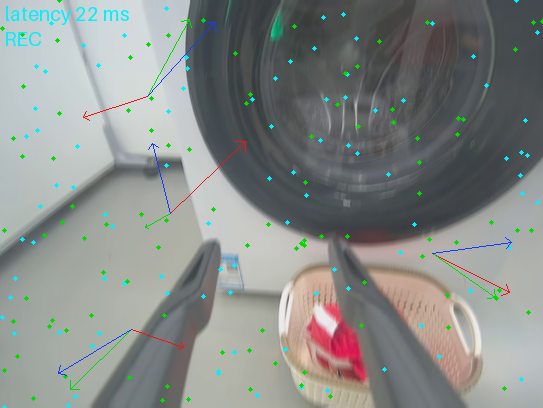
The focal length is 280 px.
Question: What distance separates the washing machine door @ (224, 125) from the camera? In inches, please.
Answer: 15

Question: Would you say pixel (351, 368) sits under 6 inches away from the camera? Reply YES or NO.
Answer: NO

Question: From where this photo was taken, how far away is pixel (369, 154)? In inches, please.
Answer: 17

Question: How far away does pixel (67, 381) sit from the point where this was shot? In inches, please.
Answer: 19

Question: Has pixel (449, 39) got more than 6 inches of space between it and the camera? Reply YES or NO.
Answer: YES

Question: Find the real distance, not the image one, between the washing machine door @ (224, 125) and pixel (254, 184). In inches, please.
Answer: 4

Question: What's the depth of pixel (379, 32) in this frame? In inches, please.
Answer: 14

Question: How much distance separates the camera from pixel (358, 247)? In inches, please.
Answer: 19

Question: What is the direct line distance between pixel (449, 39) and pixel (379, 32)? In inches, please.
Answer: 3

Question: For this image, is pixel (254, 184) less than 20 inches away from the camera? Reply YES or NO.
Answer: YES

